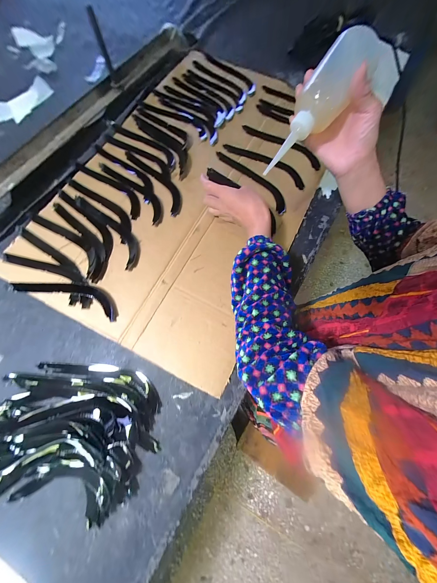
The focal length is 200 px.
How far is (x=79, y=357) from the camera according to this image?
340mm

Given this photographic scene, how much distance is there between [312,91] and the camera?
25.3cm

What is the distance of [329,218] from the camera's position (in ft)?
1.47

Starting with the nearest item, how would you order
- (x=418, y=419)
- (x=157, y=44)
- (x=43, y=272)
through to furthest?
(x=418, y=419) → (x=43, y=272) → (x=157, y=44)

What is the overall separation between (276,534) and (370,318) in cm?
126.1

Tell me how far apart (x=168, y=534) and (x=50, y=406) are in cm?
25.3

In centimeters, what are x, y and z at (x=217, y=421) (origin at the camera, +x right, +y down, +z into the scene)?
(-0.2, 21.0, 32.7)

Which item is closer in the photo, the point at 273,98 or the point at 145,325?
the point at 145,325

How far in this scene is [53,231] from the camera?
15.94 inches

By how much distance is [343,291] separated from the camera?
32.6 cm

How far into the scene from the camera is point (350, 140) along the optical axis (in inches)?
11.31

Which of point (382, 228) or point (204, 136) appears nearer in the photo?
point (382, 228)

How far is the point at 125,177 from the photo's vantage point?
45.4 cm

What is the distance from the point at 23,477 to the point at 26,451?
37 millimetres

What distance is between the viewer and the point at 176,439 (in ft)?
1.04

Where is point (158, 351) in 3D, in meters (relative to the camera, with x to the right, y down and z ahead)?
(-0.100, 0.100, 0.341)

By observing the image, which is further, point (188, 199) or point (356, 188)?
point (188, 199)

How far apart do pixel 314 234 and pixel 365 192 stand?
0.380 feet

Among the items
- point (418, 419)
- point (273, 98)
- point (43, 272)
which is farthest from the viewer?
point (273, 98)

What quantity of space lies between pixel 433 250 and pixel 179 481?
0.45 meters

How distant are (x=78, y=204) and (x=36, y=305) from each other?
0.715 ft

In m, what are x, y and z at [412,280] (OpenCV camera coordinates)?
(0.215, -0.013, 0.224)

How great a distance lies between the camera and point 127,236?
397 mm
